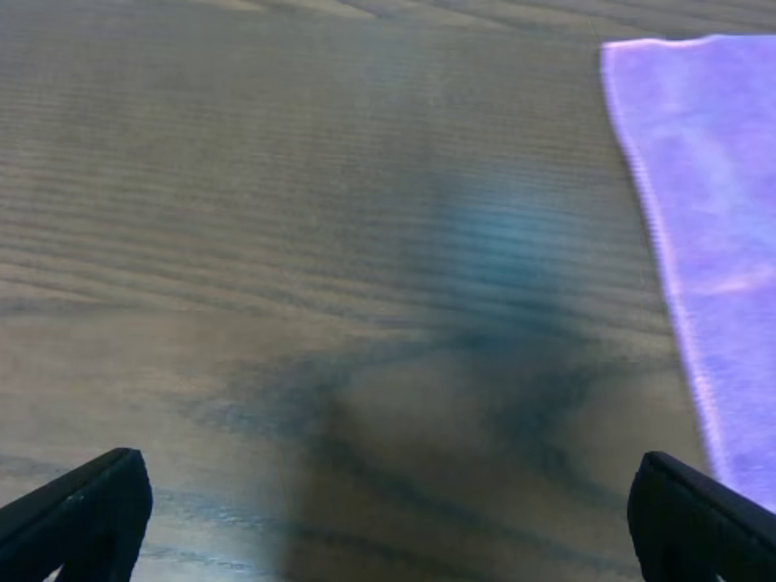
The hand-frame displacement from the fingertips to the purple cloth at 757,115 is 0.189 metres to the right, 0.036 metres up and 0.206 metres forward.
